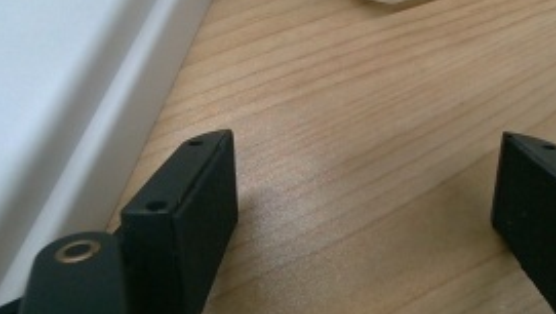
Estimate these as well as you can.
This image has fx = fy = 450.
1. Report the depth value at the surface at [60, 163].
10.0 cm
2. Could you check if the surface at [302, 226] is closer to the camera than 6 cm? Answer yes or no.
no
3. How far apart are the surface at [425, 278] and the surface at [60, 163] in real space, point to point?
8.4 cm
